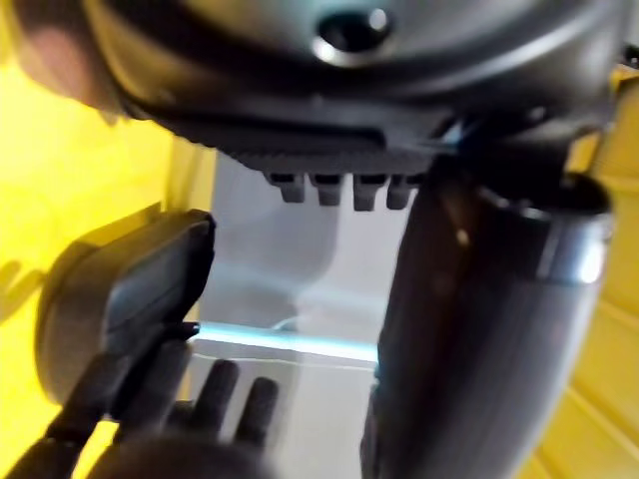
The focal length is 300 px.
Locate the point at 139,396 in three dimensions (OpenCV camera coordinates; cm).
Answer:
(-7.1, 5.1, 11.0)

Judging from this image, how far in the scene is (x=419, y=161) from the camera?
6.4cm

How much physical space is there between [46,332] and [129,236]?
0.09 meters

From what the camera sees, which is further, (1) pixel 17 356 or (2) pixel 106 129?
(2) pixel 106 129

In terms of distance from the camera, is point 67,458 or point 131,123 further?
point 131,123

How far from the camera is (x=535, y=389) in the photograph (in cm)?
4.8

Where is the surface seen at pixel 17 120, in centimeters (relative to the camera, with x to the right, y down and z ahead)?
(-15.4, -6.7, 14.1)

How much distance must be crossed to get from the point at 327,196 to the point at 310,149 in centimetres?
6.8

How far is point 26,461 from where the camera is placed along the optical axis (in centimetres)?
8.1

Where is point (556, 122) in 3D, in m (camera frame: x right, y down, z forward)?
(0.031, -0.019, 0.042)

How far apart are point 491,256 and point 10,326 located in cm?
22.7

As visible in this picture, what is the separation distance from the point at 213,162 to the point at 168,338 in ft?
0.95

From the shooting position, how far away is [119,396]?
0.13 metres

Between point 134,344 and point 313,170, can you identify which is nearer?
point 313,170

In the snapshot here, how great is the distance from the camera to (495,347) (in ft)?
0.15

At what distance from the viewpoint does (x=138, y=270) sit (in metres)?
0.27

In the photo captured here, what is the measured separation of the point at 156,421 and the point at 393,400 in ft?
0.30

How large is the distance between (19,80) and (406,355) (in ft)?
0.70

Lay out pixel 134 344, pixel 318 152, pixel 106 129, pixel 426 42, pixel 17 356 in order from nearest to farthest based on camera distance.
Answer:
pixel 426 42, pixel 318 152, pixel 17 356, pixel 106 129, pixel 134 344

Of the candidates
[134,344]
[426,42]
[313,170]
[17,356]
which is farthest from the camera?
[134,344]

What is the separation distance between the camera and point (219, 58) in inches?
1.58

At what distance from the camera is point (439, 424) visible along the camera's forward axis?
0.05 m

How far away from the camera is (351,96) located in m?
0.05
